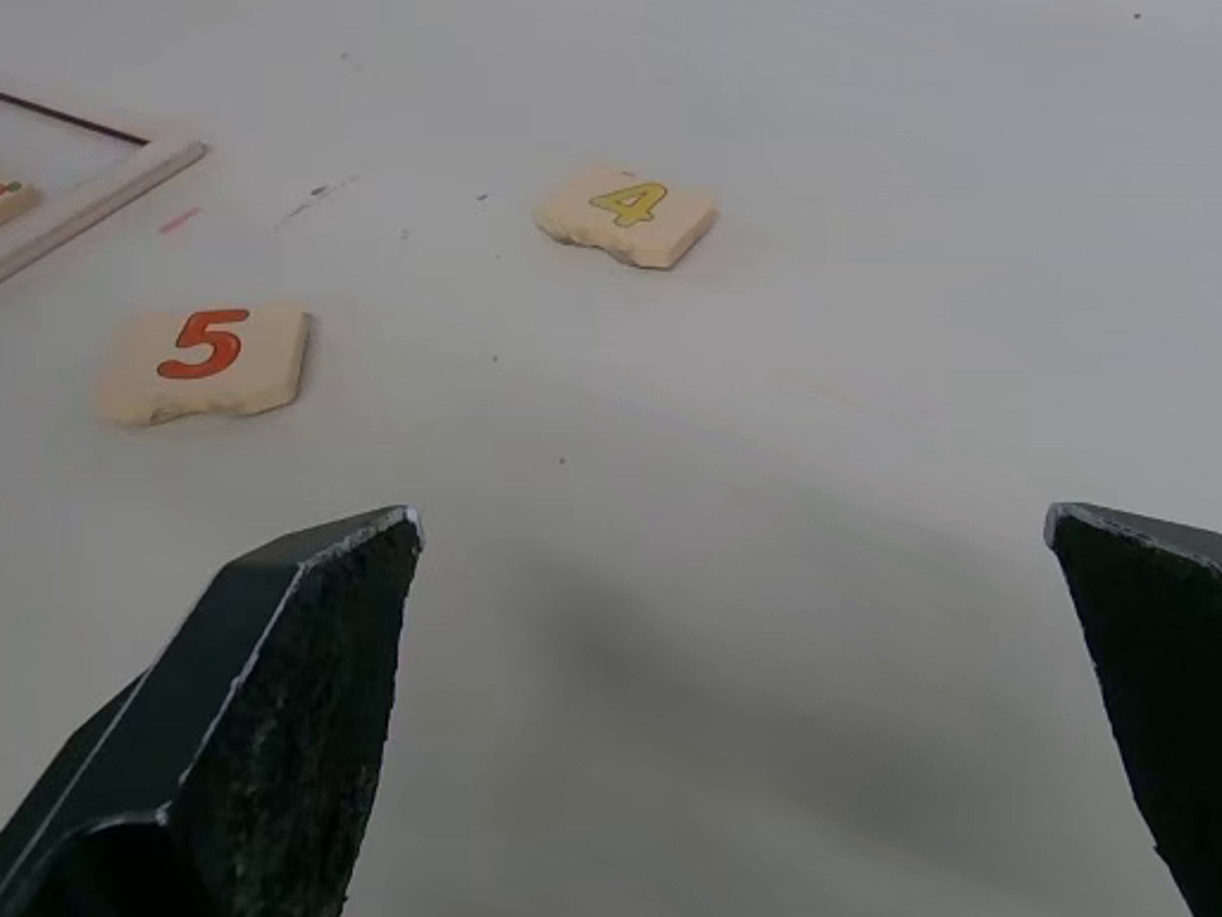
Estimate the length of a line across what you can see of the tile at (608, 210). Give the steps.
True size ≈ 3.7 cm
Opposite edges: (551, 195), (698, 235)
Size in pixels = sqrt((698 - 551)^2 + (235 - 195)^2) = 152 px
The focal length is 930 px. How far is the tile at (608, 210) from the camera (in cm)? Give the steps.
Depth = focal length * true size / size in pixels = 930 * 3.7 / 152 = 22.6 cm
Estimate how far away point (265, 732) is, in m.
0.065
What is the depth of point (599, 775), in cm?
11.8
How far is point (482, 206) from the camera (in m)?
0.220
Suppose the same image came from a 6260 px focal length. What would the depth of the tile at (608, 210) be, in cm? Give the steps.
Depth = focal length * true size / size in pixels = 6260 * 3.7 / 152 = 152.4 cm
